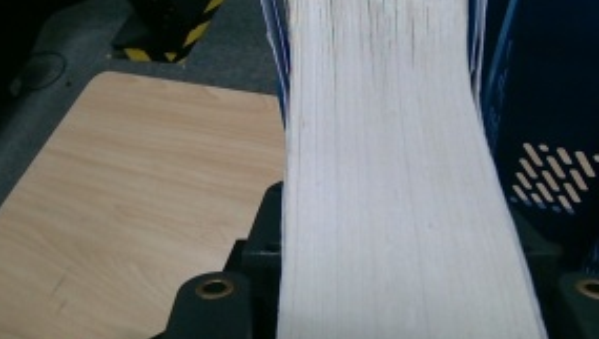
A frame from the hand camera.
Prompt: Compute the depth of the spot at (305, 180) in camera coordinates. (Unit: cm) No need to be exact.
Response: 9 cm

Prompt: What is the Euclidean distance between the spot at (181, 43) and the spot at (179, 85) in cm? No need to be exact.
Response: 109 cm

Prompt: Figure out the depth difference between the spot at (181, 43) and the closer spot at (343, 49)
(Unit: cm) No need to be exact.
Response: 152 cm

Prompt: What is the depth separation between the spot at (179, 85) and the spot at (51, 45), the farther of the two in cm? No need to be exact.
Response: 121 cm

